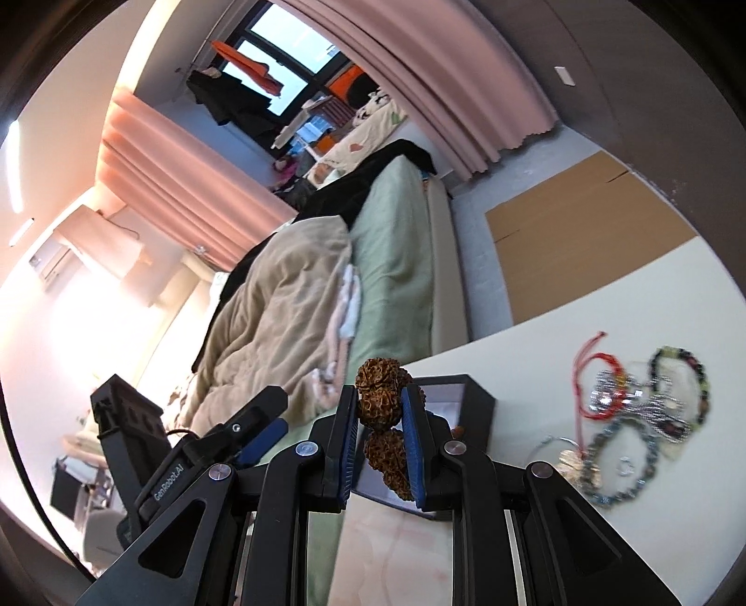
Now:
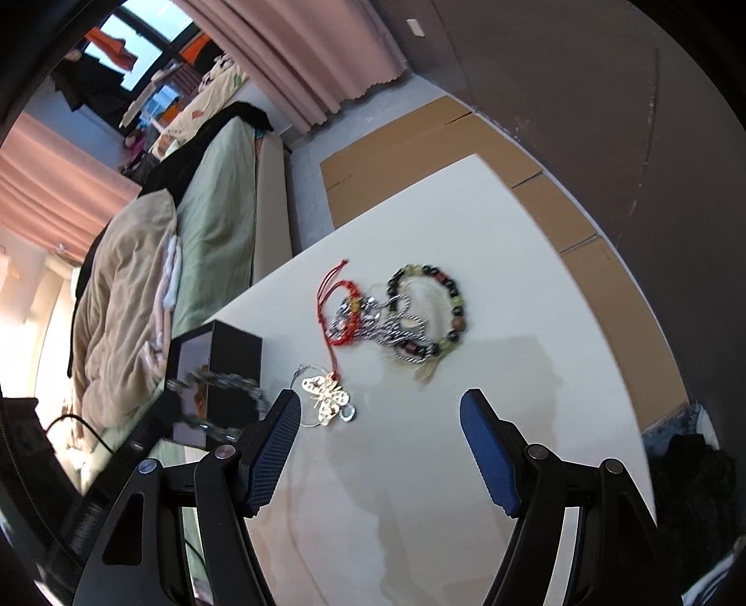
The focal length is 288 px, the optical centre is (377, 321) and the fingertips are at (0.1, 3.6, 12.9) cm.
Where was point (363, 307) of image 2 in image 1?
[626, 384]
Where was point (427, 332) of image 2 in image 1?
[683, 414]
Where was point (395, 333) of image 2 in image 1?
[658, 413]
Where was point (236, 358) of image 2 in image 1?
[476, 417]
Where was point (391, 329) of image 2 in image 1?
[655, 409]
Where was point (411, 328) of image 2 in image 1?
[671, 409]
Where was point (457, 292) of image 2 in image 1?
[703, 377]
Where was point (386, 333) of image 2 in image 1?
[650, 412]
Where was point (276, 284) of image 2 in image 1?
[509, 344]
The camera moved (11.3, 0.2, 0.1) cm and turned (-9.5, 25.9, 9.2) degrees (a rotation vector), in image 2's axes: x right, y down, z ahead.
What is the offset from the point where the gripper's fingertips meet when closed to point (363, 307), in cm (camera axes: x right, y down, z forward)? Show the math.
Same point in image 1: (626, 384)
Lens distortion: too large to triangulate
Estimated depth ≈ 21.3 cm
Right of the camera = (x − centre x) × depth / focal length = (363 − 377) × 21.3 / 288 = -1.0 cm
Down from the camera = (y − centre y) × depth / focal length = (307 − 321) × 21.3 / 288 = -1.0 cm
Offset = (right, down, depth) − fingertips = (-1.0, -1.0, 21.3) − (0.1, 3.6, 12.9) = (-1.1, -4.6, 8.4) cm
Would closing now pinch that exact spot? no
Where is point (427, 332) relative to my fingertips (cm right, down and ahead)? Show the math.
Same point in image 1: (683, 414)
Lens distortion: too large to triangulate
Estimated depth ≈ 18.4 cm
Right of the camera = (x − centre x) × depth / focal length = (427 − 377) × 18.4 / 288 = 3.2 cm
Down from the camera = (y − centre y) × depth / focal length = (332 − 321) × 18.4 / 288 = 0.7 cm
Offset = (right, down, depth) − fingertips = (3.2, 0.7, 18.4) − (0.1, 3.6, 12.9) = (3.1, -2.9, 5.5) cm
Would closing now pinch that exact spot? no
